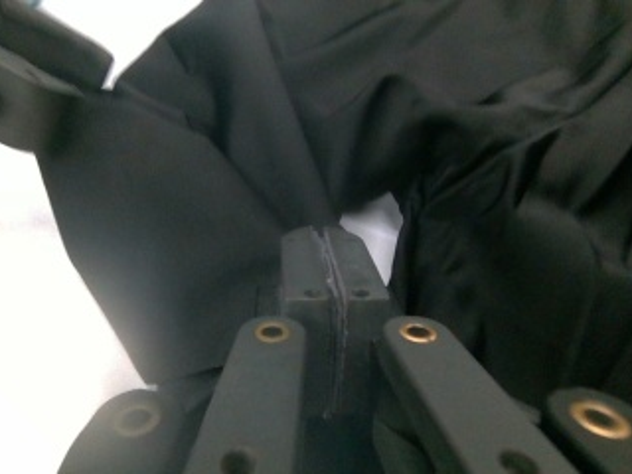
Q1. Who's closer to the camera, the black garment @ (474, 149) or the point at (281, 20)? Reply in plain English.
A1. It's the black garment @ (474, 149).

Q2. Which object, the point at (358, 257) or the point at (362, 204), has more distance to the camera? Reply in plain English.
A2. The point at (362, 204) lies farther out.

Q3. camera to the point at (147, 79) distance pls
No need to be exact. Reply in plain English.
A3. Roughly 15 cm.

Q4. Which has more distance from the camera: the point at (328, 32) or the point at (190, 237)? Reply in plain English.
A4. That's the point at (328, 32).

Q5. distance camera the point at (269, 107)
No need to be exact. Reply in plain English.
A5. Maybe 14 cm.

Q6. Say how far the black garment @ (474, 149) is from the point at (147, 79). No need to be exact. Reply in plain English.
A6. The distance is about 12 cm.

